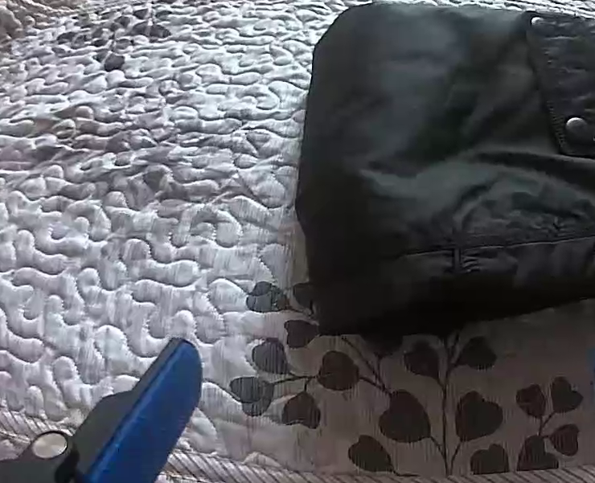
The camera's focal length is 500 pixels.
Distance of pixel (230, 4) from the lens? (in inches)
19.5

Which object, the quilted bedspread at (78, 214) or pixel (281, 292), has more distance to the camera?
quilted bedspread at (78, 214)

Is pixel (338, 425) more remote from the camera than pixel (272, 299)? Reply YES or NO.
NO

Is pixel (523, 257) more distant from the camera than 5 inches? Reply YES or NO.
YES

